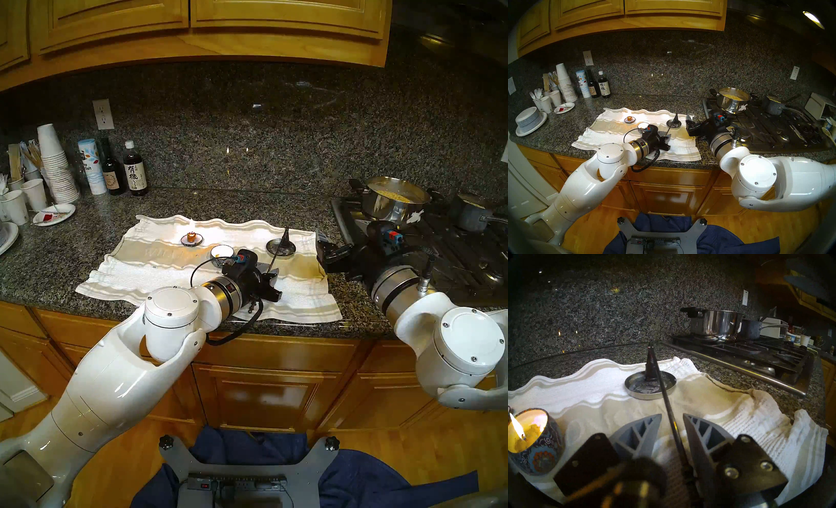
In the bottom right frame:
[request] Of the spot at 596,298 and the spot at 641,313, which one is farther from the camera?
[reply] Out of the spot at 641,313 and the spot at 596,298, the one further from the camera is the spot at 641,313.
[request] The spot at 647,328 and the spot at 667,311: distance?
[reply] The 3D distance between the spot at 647,328 and the spot at 667,311 comes to 4.9 inches.
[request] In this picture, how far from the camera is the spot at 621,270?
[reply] The distance between the lens and the spot at 621,270 is 15.3 inches.
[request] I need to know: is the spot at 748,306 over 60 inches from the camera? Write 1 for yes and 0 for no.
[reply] 0
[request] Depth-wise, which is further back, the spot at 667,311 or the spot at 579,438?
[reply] Seen from the camera, of the spot at 667,311 and the spot at 579,438 the further one is the spot at 667,311.
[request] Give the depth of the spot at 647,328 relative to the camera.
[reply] Measured from the camera, the spot at 647,328 is 21.3 inches away.
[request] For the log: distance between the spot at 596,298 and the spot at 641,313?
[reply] Taking depth into account, the spot at 596,298 and the spot at 641,313 are 7.1 inches apart.
